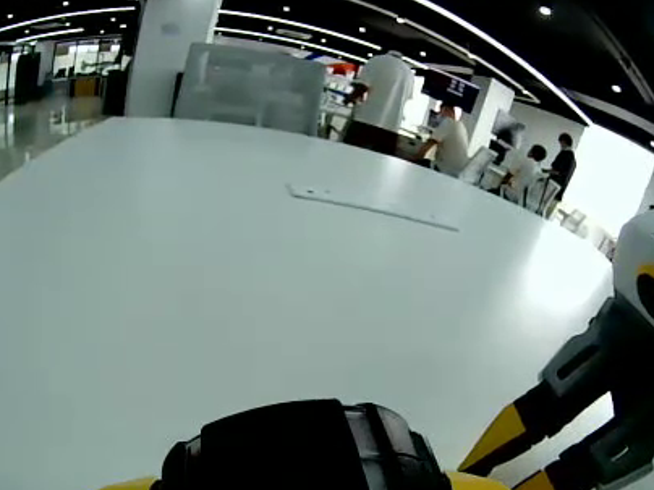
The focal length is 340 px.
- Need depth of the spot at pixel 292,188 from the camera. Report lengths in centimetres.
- 48.4 cm
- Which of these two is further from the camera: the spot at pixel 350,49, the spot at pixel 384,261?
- the spot at pixel 350,49
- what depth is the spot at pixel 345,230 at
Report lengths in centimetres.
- 39.7 cm
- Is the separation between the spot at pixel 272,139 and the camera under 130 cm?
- yes
